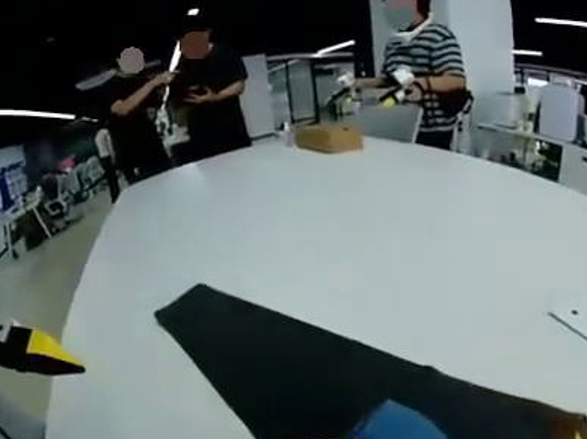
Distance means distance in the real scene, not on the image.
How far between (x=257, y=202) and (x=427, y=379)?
574 mm

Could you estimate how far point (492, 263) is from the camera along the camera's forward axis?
0.37 metres

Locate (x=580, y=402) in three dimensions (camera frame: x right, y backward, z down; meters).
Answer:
(0.244, -0.155, 0.143)

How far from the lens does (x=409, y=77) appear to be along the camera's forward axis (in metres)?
1.18

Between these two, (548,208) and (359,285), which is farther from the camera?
(548,208)

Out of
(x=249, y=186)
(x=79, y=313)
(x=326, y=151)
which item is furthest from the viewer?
(x=326, y=151)

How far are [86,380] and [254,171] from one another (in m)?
0.86

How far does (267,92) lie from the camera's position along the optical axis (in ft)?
18.07

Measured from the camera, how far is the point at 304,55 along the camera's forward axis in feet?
17.44

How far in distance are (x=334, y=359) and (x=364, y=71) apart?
3.50 m

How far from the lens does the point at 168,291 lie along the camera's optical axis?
439 millimetres

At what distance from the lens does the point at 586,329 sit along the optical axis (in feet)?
0.74

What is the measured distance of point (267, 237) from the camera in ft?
1.79

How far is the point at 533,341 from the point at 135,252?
0.69m

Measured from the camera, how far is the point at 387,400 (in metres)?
0.22

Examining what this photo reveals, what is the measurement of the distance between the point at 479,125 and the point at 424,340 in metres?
2.51

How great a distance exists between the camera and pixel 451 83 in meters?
1.23

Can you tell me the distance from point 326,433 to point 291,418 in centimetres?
3.3

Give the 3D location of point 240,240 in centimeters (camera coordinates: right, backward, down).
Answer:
(-9.3, -55.9, 3.5)

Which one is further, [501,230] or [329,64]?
[329,64]

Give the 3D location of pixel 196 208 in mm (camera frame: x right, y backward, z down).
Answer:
(-247, -795, -34)

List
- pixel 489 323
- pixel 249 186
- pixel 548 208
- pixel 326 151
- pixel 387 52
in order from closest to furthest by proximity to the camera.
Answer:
pixel 489 323 → pixel 548 208 → pixel 249 186 → pixel 326 151 → pixel 387 52

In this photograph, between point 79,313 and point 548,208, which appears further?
point 548,208
